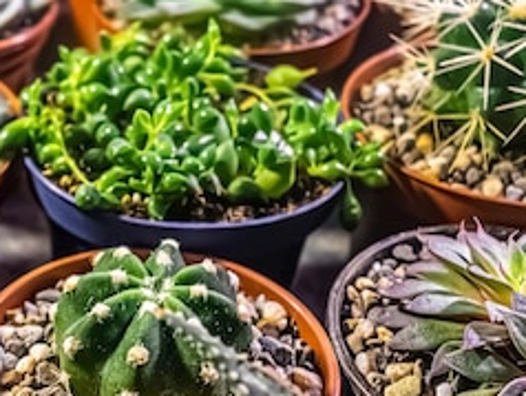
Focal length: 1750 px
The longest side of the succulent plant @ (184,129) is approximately 10.0 cm.
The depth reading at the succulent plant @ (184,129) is 46.8 cm.
